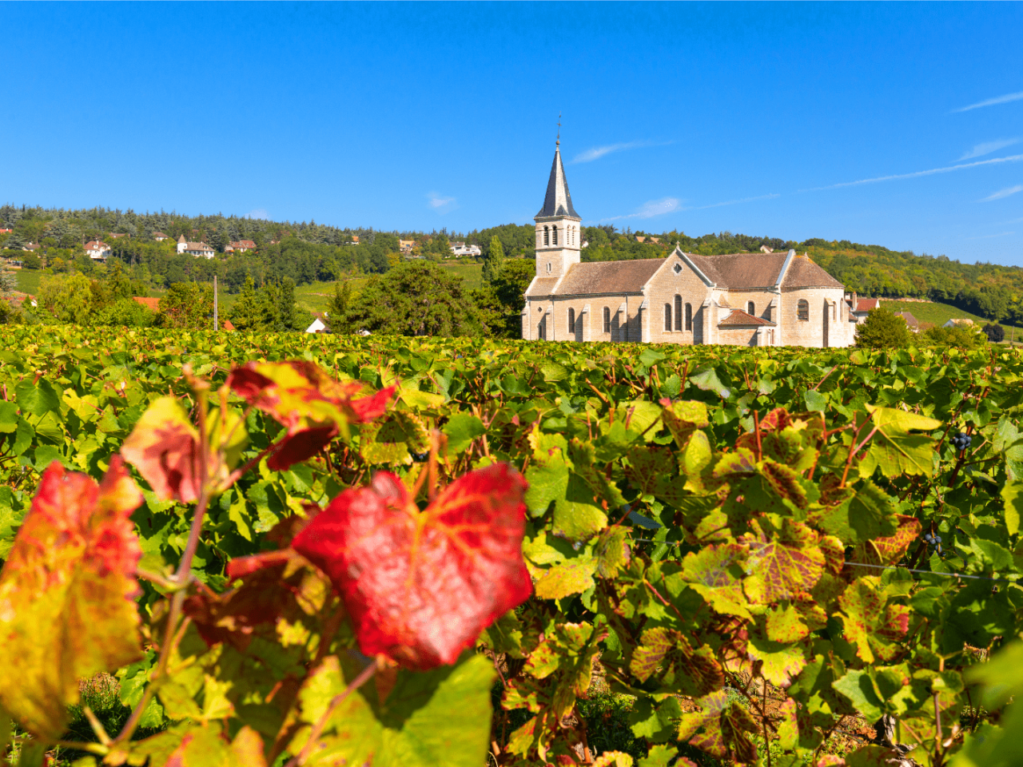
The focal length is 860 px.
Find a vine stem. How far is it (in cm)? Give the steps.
Location: (178, 575)
Opposite edges: (126, 741), (205, 394)
Apparent size = sqrt((205 - 126)^2 + (741 - 394)^2) = 356 px
True size: about 18.0 cm
Depth = focal length * true size / apparent size = 860 * 18.0 / 356 = 43.5 cm
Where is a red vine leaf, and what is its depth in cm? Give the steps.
Location: (423, 562)
Opposite edges: (332, 580), (519, 545)
Apparent size = sqrt((519 - 332)^2 + (580 - 545)^2) = 190 px
True size: about 9.7 cm
Depth = focal length * true size / apparent size = 860 * 9.7 / 190 = 43.9 cm
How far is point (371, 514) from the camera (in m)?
0.43
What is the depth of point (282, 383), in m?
0.44
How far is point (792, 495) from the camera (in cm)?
45.5
